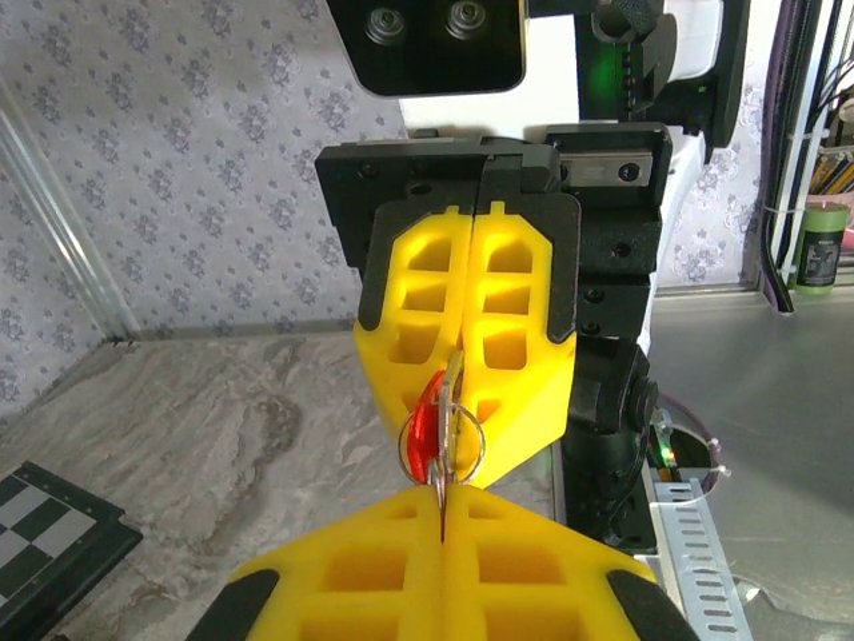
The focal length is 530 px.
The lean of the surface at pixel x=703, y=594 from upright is 89°.
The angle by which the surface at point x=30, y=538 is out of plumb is 89°.
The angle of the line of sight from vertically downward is 58°.
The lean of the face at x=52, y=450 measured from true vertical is 90°.
